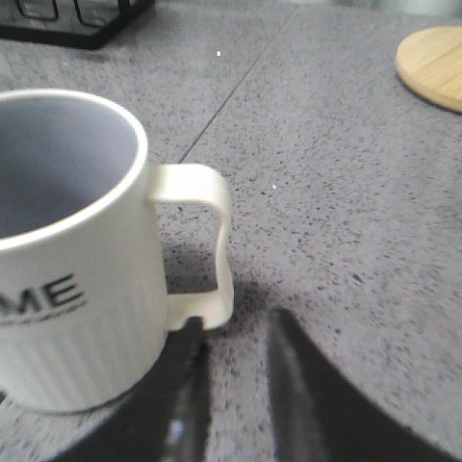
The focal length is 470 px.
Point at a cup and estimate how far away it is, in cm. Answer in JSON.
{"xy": [47, 283], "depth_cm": 12.7}
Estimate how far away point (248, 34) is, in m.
0.446
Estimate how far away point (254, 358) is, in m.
0.198
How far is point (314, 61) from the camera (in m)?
0.401
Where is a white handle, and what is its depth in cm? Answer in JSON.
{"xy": [194, 183], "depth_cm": 14.8}
